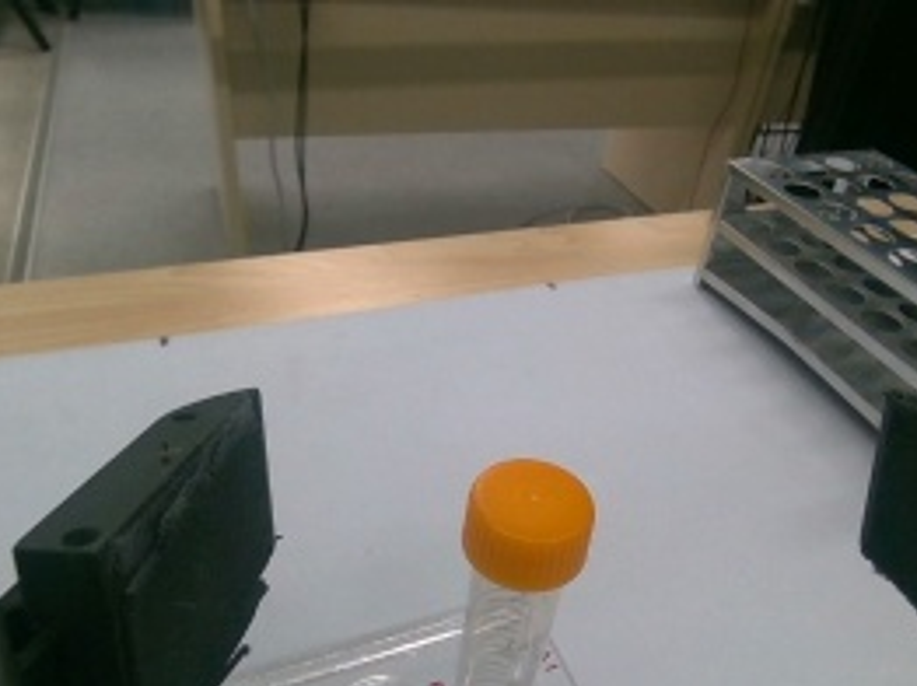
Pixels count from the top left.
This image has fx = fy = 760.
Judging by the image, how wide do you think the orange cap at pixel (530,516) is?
2.0cm.
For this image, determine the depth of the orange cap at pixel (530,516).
12.1cm.
